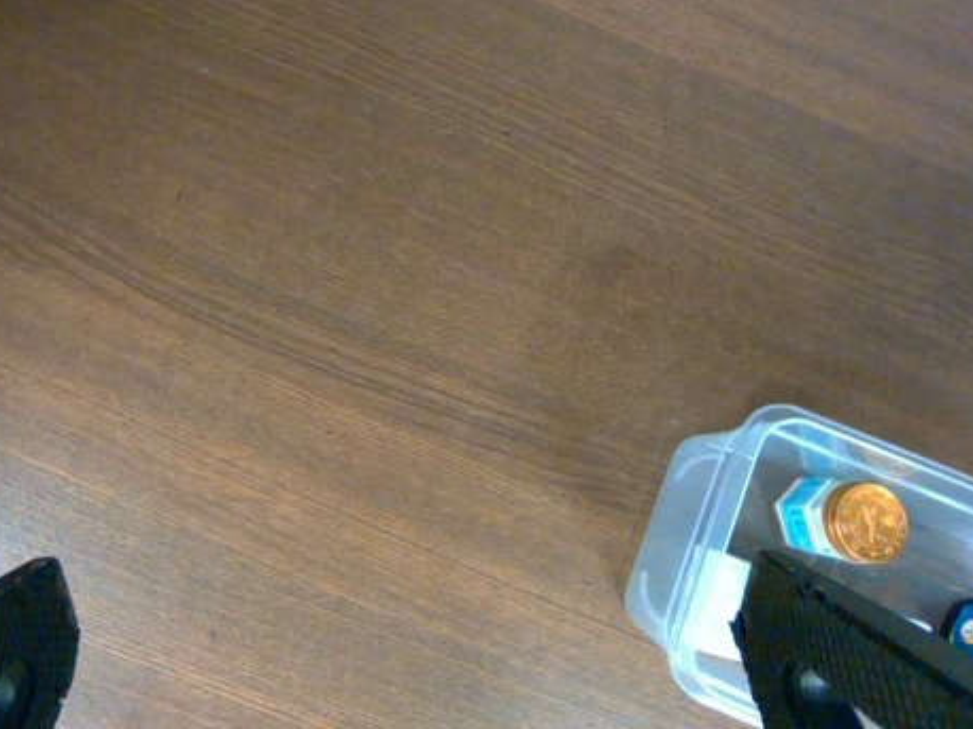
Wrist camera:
[request] How wide must the gripper open to fit around the gold-lidded jar at 863,513?
[reply] It measures about 4.2 cm.
